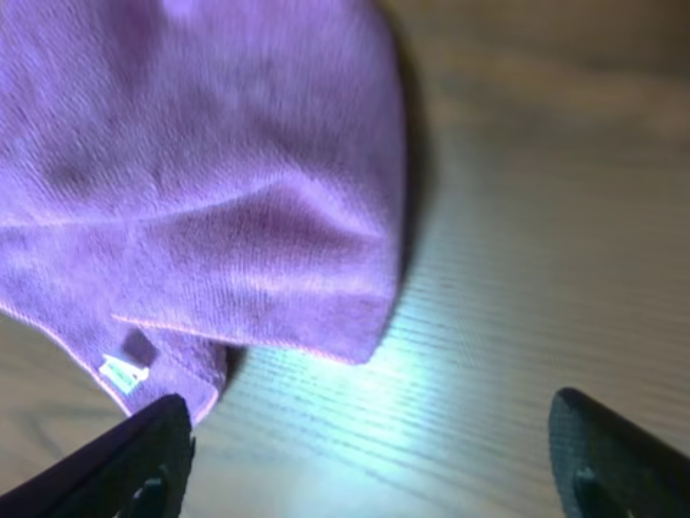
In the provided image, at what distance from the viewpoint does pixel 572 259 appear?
16.3 cm

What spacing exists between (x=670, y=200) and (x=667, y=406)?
78mm

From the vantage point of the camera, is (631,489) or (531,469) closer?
(631,489)

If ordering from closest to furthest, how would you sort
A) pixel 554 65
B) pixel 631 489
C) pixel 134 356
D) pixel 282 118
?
1. pixel 631 489
2. pixel 554 65
3. pixel 282 118
4. pixel 134 356

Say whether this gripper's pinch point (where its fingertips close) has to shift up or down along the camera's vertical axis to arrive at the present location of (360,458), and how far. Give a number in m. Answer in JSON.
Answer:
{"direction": "down", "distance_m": 0.061}

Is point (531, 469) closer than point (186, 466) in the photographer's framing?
No

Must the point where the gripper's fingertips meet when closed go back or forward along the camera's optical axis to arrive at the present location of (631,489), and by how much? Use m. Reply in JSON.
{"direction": "back", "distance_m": 0.030}

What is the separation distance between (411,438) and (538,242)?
106mm

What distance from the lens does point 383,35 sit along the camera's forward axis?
0.159 meters

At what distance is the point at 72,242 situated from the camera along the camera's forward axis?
0.226 m

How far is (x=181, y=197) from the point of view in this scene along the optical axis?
6.94 inches

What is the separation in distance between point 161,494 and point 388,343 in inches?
4.93

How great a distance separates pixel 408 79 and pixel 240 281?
0.324 feet

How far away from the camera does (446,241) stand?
17.6 cm

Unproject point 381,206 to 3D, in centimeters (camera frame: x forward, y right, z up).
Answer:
(16.4, 1.3, 1.8)

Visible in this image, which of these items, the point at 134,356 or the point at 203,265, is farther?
the point at 134,356

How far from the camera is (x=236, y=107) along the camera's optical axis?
0.564ft

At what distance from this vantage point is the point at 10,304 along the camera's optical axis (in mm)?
246

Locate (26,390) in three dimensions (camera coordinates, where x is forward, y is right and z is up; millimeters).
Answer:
(295, -198, -82)

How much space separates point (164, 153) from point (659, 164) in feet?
0.560

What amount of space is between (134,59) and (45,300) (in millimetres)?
139

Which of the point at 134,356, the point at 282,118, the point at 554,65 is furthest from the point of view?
the point at 134,356

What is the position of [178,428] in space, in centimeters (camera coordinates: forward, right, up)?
(9.2, -3.2, -3.3)

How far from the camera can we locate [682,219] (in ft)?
0.483

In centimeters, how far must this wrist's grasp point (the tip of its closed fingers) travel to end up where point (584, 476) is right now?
4.2

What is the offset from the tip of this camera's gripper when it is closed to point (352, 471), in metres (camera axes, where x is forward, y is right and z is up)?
(0.133, 0.001, -0.069)

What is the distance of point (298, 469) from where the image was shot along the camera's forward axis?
240 mm
